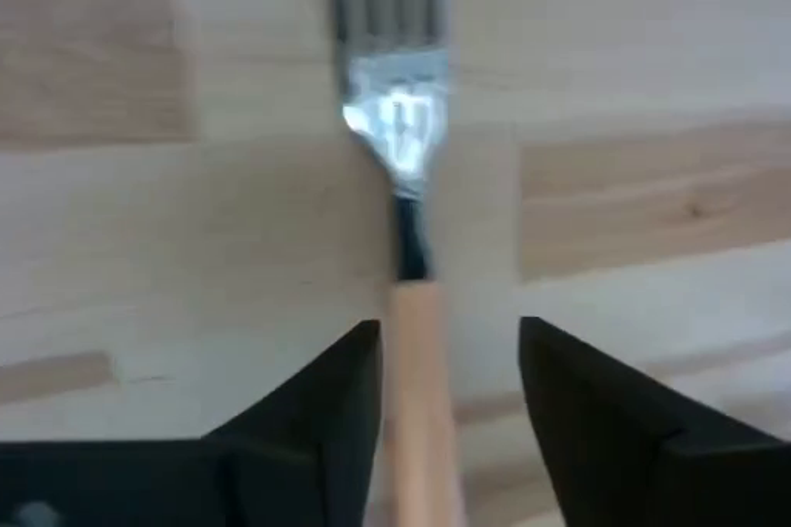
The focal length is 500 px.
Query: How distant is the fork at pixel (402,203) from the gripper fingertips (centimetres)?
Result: 3.2
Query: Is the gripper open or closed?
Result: Open
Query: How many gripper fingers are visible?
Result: Two
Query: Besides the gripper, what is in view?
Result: A fork and a wooden surface
